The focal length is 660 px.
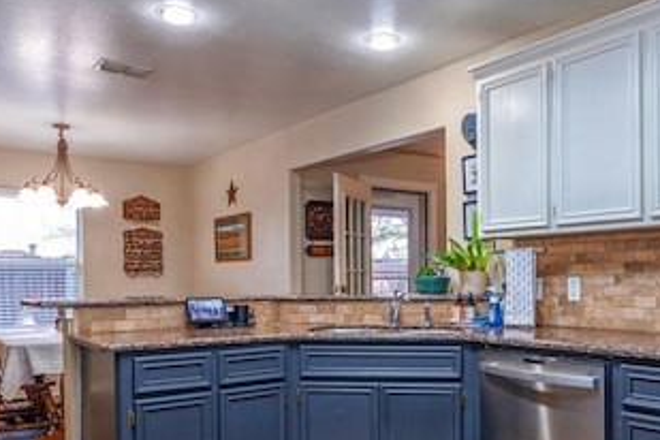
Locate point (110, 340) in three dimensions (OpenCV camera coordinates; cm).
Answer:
(-87, 49, 273)

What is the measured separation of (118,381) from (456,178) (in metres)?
2.10

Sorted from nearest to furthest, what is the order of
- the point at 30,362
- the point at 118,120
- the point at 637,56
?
the point at 637,56
the point at 30,362
the point at 118,120

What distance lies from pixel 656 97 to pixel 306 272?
136 inches

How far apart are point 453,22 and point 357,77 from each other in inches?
40.5

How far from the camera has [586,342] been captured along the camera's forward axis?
7.60ft

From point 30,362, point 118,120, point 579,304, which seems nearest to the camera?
point 579,304

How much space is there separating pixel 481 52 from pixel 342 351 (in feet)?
6.00

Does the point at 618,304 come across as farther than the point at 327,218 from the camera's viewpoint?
No

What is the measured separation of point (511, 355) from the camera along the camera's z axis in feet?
8.32

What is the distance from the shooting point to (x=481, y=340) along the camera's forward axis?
8.72 feet

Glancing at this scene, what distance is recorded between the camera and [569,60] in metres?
2.79

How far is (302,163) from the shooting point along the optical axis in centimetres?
536

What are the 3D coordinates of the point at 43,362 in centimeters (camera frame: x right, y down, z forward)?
(-182, 93, 442)

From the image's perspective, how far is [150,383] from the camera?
8.45ft

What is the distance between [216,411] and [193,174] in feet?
16.1

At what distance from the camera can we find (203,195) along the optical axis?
7.08 m

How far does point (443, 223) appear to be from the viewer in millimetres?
6280

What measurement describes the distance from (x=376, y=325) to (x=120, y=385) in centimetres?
132

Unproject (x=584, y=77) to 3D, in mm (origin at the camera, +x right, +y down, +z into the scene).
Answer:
(1078, -597, 2734)

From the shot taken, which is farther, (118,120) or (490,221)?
(118,120)

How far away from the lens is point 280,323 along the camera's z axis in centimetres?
339

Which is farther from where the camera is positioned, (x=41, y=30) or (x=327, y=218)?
(x=327, y=218)
